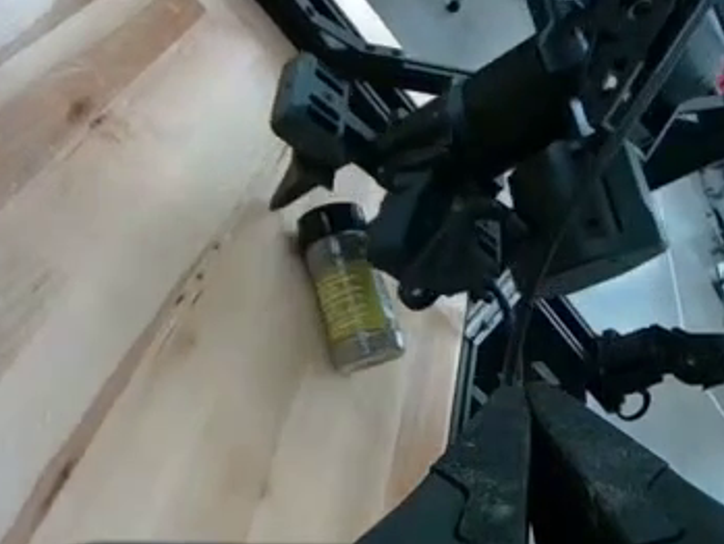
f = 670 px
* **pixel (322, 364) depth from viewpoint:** 44 cm
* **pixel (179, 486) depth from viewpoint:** 33 cm
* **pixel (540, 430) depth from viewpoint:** 8 cm
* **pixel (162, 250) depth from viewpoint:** 38 cm
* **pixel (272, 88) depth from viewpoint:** 52 cm
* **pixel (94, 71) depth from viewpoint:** 40 cm
